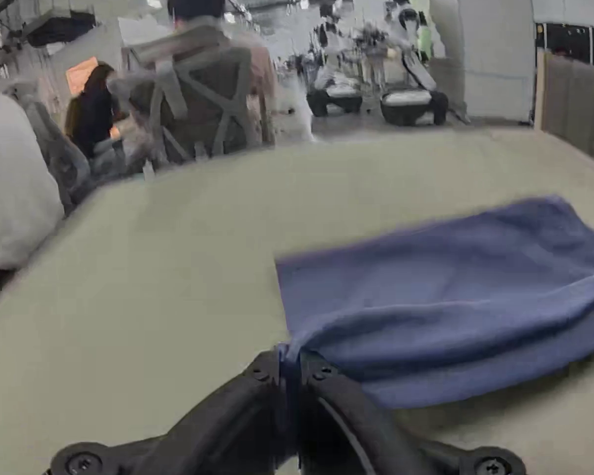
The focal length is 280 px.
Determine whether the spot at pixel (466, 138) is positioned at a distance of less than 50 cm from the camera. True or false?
false
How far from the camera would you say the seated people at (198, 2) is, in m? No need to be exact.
Its depth is about 0.65 m.
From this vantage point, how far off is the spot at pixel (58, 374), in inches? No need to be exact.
11 in, roughly.
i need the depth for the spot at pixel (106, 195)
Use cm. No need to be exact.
91 cm or so.
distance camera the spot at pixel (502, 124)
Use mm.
About 2451 mm from the camera.
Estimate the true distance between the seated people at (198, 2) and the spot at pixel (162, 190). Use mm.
The distance is about 642 mm.
